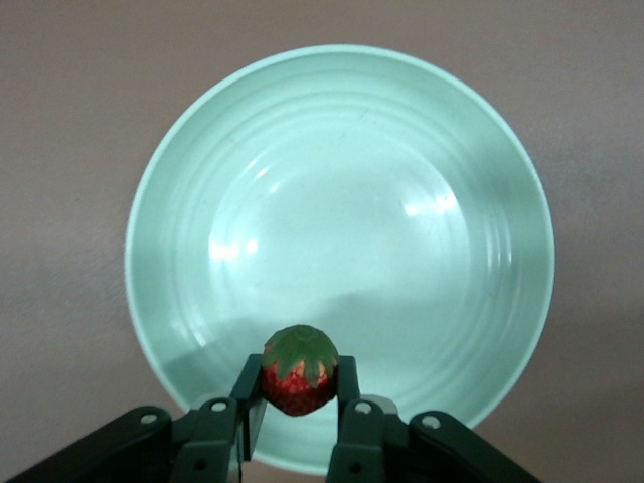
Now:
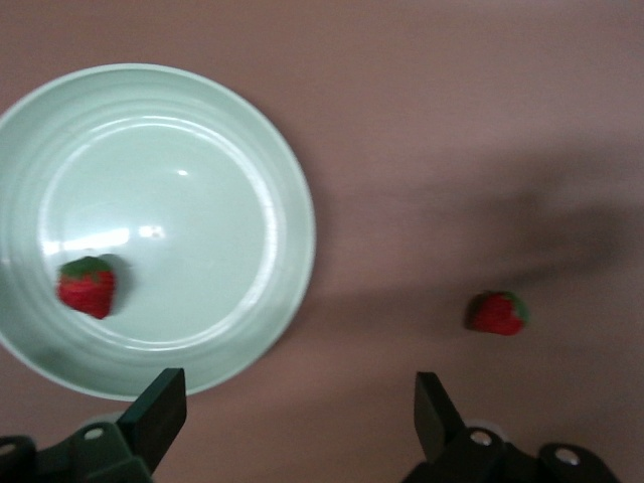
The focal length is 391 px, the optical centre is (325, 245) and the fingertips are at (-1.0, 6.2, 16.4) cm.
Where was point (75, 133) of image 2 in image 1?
[241, 141]
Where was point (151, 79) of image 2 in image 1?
[338, 66]
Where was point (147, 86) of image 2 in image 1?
[329, 75]
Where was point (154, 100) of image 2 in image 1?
[335, 92]
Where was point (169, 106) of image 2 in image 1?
[351, 98]
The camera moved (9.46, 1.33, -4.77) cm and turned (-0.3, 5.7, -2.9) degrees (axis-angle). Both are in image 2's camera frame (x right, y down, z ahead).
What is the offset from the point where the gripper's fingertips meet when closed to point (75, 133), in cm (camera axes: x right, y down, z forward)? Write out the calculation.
Match in image 1: (241, 141)
Lens distortion: small
Corrected for the turn = (241, 141) rotated by (0.3, -5.7, 2.9) degrees = (205, 131)
Disparity in x = 205 - 75 = 130 px
Pixels from centre = 205 - 325 = -120 px
Depth = (focal length * move right - pixels from centre * move ahead) / disparity = (391 * 9.46 - (-120) * (-4.77)) / 130 = (3698.86 - 572.4) / 130 = 3126.46 / 130 = 24.0 cm
Right of the camera = (x - centre x) * depth / focal length = (75 - 325) * 24.0 / 391 = -15.3 cm
Down from the camera = (y - centre y) * depth / focal length = (133 - 245) * 24.0 / 391 = -6.9 cm
From the fingertips = (right, down, depth) - fingertips = (-15.3, -6.9, 24.0) - (-1.0, 6.2, 16.4) = (-14.3, -13.1, 7.6) cm
Between the fingers? no
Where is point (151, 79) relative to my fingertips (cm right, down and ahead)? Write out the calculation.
Match in image 1: (338, 66)
Lens distortion: small
Corrected for the turn = (338, 66) rotated by (0.3, -5.7, 2.9) degrees = (308, 63)
Disparity in x = 308 - 151 = 157 px
Pixels from centre = 308 - 325 = -17 px
Depth = (focal length * move right - pixels from centre * move ahead) / disparity = (391 * 9.46 - (-17) * (-4.77)) / 157 = (3698.86 - 81.09) / 157 = 3617.77 / 157 = 23.0 cm
Right of the camera ~ -10.4 cm
Down from the camera ~ -9.9 cm
From the fingertips = (right, down, depth) - fingertips = (-10.4, -9.9, 23.0) - (-1.0, 6.2, 16.4) = (-9.4, -16.1, 6.6) cm
Between the fingers? no
